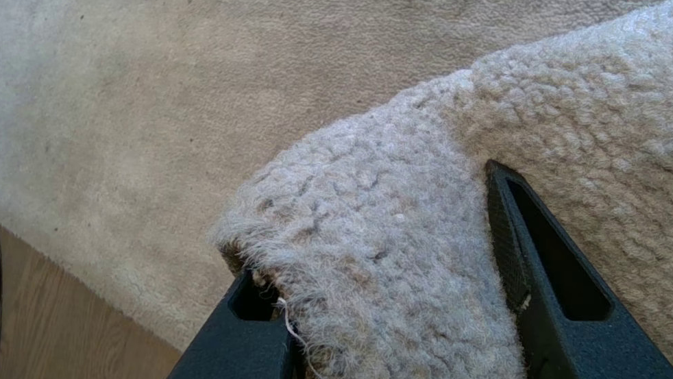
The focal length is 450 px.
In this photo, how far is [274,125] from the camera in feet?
1.583

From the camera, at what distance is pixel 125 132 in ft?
2.121

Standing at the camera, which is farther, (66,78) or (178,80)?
(66,78)

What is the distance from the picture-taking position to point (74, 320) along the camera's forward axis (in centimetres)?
62.8

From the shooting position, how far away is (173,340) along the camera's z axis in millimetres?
504

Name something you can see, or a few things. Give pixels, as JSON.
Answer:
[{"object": "pale grey short-pile rug", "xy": [406, 310]}]

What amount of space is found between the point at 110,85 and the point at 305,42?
0.375 meters

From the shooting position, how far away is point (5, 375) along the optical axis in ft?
2.301

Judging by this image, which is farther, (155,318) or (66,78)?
(66,78)

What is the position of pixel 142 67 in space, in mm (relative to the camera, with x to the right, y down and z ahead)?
(-276, -174, 657)

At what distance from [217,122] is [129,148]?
178 millimetres

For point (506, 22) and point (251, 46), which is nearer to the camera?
point (506, 22)

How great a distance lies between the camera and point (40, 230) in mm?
731

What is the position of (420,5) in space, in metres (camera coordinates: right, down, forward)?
(0.077, -0.168, 0.407)

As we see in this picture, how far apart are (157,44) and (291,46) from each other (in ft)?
0.848

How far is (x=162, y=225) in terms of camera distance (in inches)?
21.95

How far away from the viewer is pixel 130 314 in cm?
56.0

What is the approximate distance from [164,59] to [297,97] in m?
0.262
